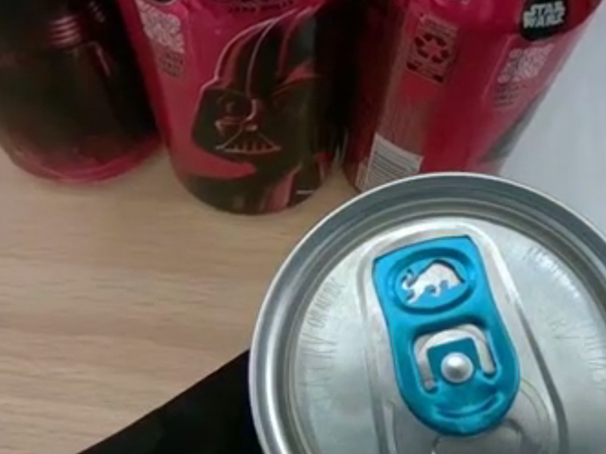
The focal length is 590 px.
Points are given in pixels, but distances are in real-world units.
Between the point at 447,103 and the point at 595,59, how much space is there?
22.9 cm

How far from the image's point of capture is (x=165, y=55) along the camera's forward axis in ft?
0.519

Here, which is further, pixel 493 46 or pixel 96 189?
pixel 96 189

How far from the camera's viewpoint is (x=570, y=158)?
12.00 inches

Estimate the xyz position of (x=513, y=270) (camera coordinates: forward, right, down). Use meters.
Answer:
(0.079, 0.029, 0.006)

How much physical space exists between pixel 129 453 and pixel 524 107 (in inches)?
5.72

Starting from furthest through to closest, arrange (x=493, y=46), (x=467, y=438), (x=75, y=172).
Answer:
(x=75, y=172) → (x=493, y=46) → (x=467, y=438)

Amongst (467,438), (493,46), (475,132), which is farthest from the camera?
(475,132)

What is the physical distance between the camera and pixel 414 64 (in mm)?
157

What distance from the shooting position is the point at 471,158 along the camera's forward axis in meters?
0.186

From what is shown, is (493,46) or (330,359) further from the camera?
(493,46)

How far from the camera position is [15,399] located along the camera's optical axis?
0.200 meters

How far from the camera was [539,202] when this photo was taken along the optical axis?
0.263 feet

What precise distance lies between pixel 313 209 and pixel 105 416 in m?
0.104

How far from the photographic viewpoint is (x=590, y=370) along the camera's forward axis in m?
0.073

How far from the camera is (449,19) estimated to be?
141mm

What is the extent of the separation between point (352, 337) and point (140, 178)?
0.178m

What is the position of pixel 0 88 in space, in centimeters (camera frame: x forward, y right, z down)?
(18.2, -8.6, -3.9)

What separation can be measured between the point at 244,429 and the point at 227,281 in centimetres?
14.6

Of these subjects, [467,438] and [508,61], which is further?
[508,61]

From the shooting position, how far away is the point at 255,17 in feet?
0.462

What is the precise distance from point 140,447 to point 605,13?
15.30 inches

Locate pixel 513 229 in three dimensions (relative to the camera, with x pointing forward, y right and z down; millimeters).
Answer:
(81, 30, 0)
